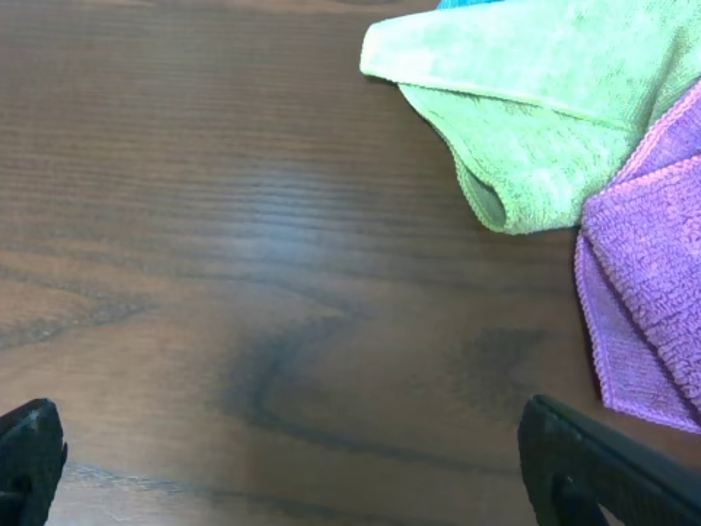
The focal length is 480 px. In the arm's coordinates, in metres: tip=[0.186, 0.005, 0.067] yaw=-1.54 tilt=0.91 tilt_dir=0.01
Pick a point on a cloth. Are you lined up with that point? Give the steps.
Cloth: at (665, 243)
Going straight down, the gripper lands at: (275, 466)
Error right in the image ≈ 0.149 m
Error up in the image ≈ 0.078 m
Image right, in the arm's axes = (cos(yaw), sin(yaw)) = (cos(-1.54), sin(-1.54)) = (0.031, -1.000)
Image up, in the arm's axes = (-sin(yaw), cos(yaw)) = (1.000, 0.031)
Move = error right × image right + error up × image up = 0.149 × (0.031, -1.000) + 0.078 × (1.000, 0.031) = (0.083, -0.147) m
Goal = tip + move = (0.186, 0.005) + (0.083, -0.147) = (0.269, -0.142) m
Distance to move = √(0.083² + (-0.147)²) = 0.169 m
Lined up (within 0.02 m)? 0.169 ≥ 0.02, so no
